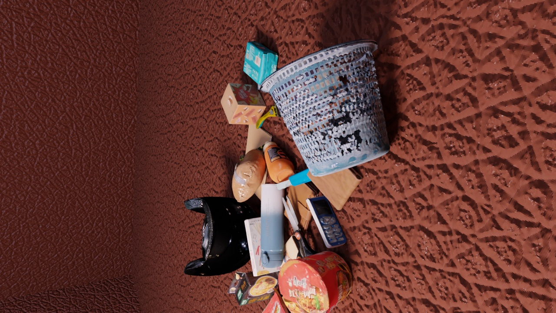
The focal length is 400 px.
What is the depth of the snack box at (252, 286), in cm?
114.2
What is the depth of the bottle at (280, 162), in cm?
106.2
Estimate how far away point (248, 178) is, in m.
1.097
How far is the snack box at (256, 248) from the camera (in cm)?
112.1
